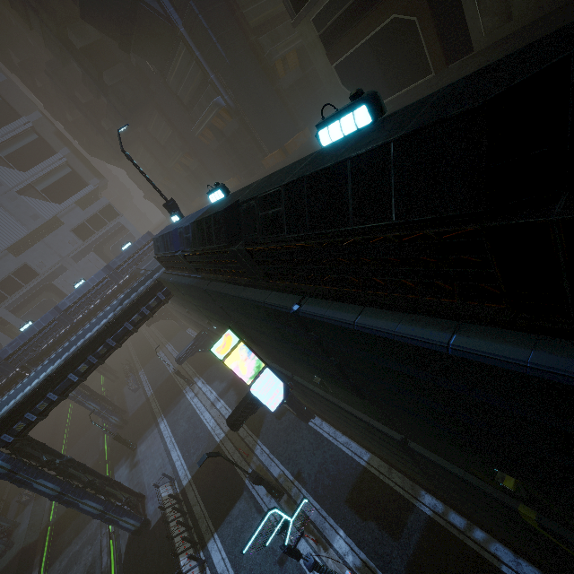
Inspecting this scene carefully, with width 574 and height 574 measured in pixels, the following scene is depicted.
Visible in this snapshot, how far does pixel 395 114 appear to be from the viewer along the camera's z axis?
3965 mm

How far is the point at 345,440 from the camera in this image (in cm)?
1616

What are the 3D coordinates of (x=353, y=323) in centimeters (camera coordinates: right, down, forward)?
(109, 59, 469)

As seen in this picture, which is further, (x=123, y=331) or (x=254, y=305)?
(x=123, y=331)

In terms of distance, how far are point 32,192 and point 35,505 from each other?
43355mm

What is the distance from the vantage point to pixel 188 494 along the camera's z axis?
19.8 m

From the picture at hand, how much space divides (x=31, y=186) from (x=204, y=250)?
5429 centimetres

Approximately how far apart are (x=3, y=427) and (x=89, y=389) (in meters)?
18.9

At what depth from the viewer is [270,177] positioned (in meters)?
6.66

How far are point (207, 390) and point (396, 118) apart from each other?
2868cm

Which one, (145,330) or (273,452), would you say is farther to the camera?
(145,330)

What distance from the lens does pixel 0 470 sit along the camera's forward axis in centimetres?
1539

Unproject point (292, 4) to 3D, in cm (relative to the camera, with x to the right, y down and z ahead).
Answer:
(33, -1605, 1628)

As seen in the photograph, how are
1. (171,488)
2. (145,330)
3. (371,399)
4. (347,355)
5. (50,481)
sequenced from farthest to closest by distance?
1. (145,330)
2. (171,488)
3. (50,481)
4. (371,399)
5. (347,355)

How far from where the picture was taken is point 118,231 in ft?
171

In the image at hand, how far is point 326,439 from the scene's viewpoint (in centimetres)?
1686

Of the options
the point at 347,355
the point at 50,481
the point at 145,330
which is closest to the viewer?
the point at 347,355

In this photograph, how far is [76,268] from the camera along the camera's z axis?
4897 centimetres

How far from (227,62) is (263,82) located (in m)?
3.01

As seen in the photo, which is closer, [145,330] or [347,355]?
[347,355]

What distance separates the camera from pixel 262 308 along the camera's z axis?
24.4 feet

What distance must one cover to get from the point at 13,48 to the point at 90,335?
55088mm

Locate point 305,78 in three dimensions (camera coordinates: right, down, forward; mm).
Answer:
(1585, -17971, 24734)
